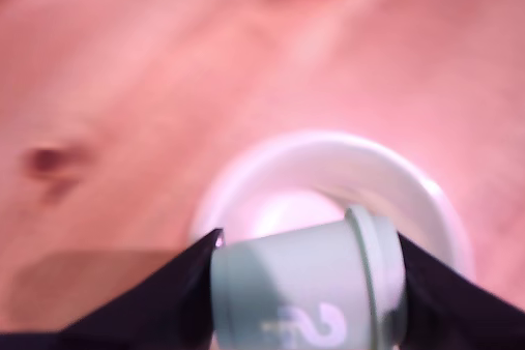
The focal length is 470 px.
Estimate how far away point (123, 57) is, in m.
0.24
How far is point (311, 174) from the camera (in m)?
0.17
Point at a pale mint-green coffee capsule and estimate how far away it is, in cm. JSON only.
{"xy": [320, 288], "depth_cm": 10.0}
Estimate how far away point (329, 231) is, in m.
0.11
